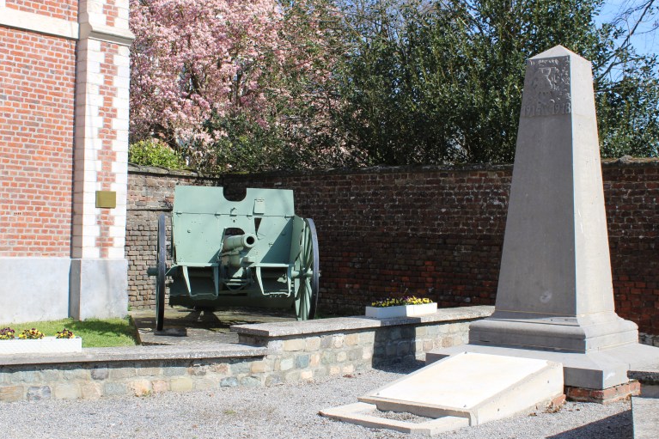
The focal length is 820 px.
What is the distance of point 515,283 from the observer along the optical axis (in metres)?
7.23

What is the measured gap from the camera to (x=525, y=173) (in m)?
7.28

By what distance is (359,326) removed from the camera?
7808mm

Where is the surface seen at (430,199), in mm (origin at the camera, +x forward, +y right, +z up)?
(11422, 1404, 275)

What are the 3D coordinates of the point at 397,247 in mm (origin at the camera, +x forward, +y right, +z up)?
(11810, 982, -411)

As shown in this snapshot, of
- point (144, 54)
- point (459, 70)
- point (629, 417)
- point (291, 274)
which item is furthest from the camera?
point (144, 54)

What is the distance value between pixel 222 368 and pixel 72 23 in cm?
618

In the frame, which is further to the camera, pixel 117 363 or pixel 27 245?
pixel 27 245

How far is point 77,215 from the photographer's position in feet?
35.6

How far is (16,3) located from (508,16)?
763 centimetres

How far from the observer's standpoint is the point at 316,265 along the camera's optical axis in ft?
29.6

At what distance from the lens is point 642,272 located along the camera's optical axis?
9.47m

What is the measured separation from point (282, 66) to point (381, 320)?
12.6 metres

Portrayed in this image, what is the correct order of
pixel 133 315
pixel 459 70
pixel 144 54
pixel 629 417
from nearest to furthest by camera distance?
pixel 629 417 → pixel 133 315 → pixel 459 70 → pixel 144 54

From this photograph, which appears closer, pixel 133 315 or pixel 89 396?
pixel 89 396

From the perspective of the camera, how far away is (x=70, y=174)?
1088 cm

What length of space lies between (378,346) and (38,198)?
5123mm

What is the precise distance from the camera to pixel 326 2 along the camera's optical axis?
701 inches

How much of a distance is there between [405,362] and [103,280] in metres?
4.68

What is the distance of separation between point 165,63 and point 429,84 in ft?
30.1

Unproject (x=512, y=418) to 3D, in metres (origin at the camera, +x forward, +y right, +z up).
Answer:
(5.77, 1.30, -1.42)

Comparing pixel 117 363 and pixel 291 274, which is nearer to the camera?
pixel 117 363

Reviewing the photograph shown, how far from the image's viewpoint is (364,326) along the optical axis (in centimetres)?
785
